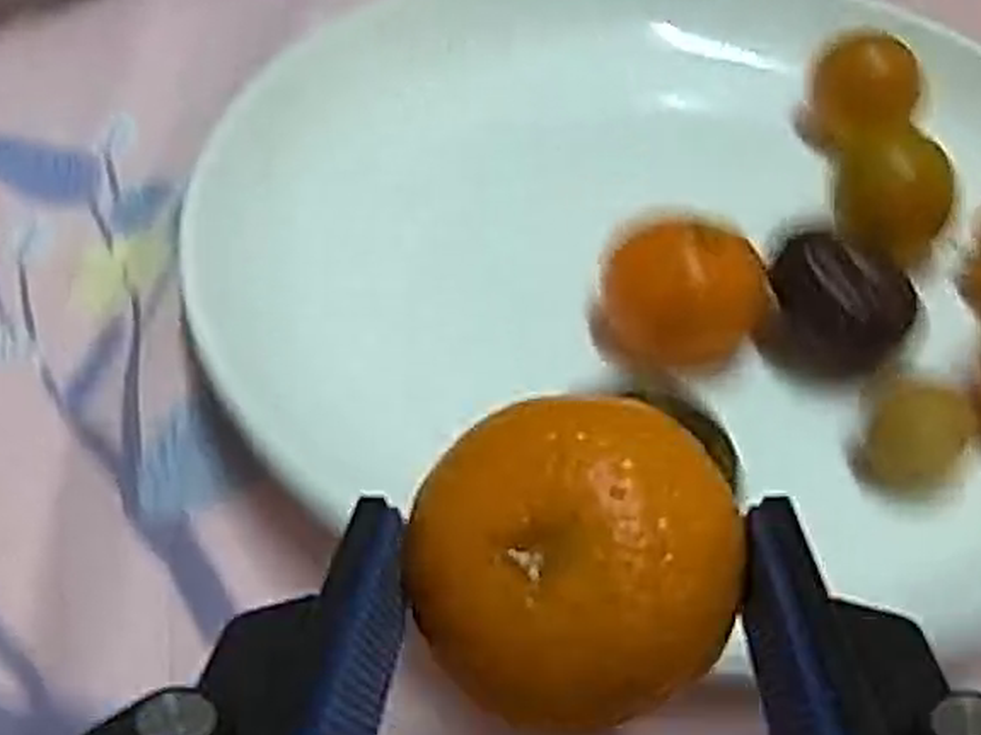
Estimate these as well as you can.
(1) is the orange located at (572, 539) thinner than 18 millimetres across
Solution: no
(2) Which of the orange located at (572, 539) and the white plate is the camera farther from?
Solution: the white plate
